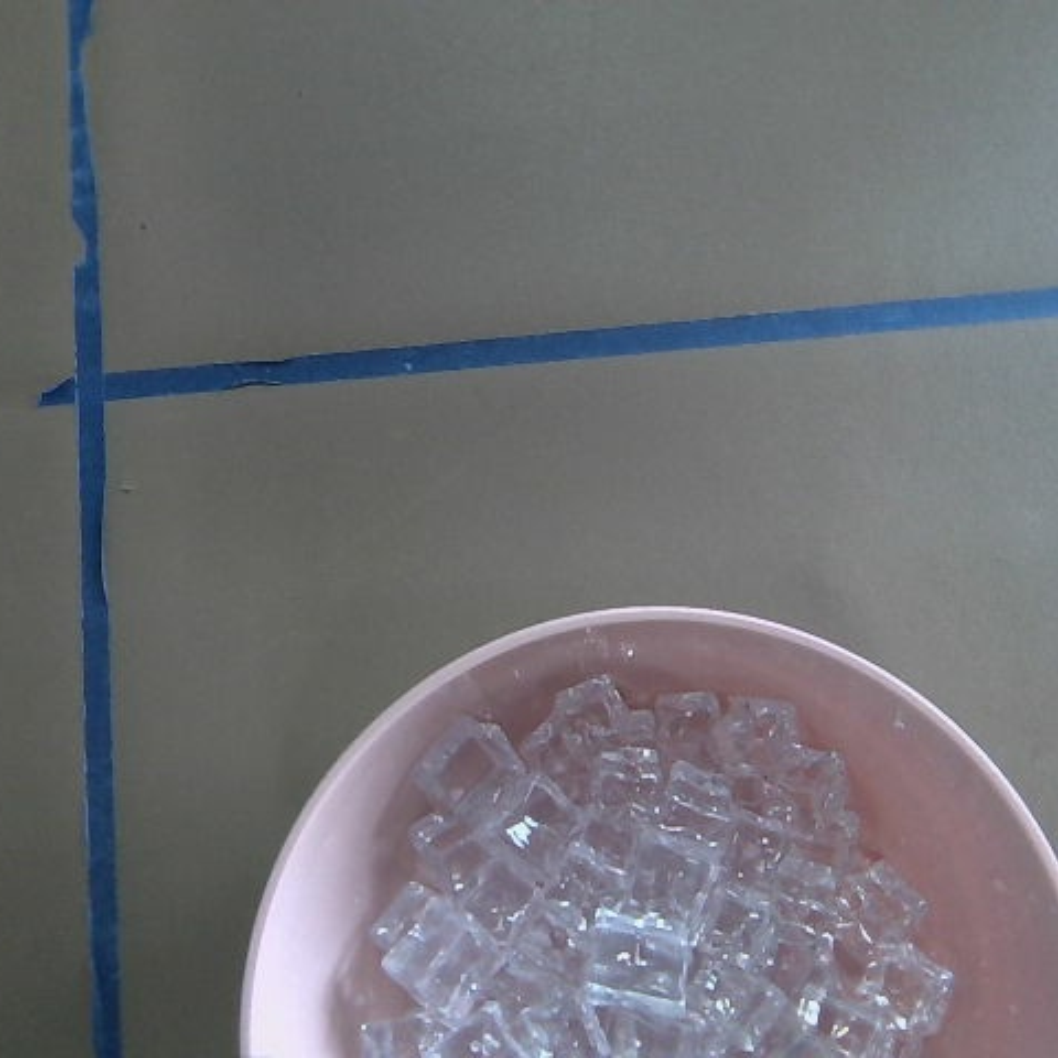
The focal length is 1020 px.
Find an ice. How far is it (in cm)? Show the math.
Location: (640, 957)
Opposite edges: (589, 953), (686, 972)
Apparent size = √((686 − 589)² + (972 − 953)²) = 99 px
Physical size ≈ 2.9 cm
Depth = focal length × physical size / apparent size = 1020 × 2.9 / 99 = 29.9 cm
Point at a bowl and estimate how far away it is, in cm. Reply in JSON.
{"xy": [940, 810], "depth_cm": 27.2}
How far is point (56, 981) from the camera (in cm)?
34.8
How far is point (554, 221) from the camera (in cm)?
36.4
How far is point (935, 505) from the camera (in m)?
0.348
